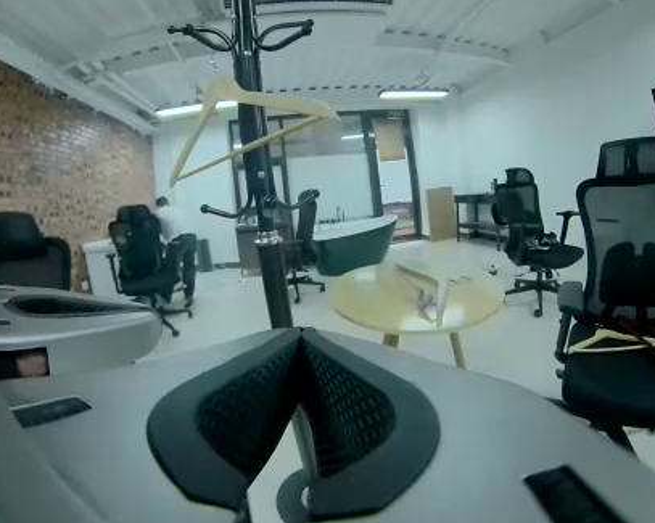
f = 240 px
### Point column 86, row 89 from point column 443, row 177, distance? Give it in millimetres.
Roughly 7312 millimetres.

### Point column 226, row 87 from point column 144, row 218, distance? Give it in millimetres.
Roughly 2922 millimetres.

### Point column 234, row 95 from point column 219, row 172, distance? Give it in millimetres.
Roughly 5412 millimetres.

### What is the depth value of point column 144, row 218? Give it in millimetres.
Roughly 2450 millimetres.

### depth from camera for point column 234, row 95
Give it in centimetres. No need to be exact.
Roughly 33 centimetres.

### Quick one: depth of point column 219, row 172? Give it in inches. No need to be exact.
Roughly 195 inches.

